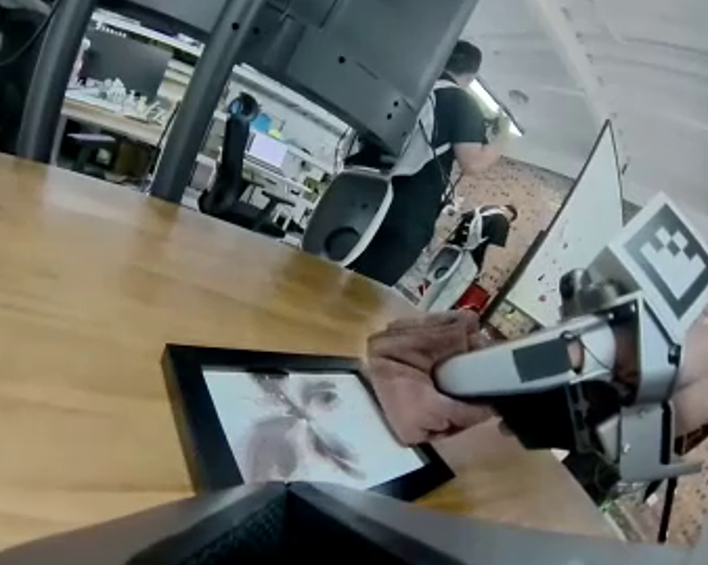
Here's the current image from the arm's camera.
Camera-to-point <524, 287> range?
1274 mm.
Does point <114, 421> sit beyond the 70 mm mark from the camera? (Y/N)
Y.
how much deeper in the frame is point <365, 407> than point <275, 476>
86 mm.
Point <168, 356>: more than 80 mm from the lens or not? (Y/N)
Y.
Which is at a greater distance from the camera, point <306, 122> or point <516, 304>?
Point <306, 122>.
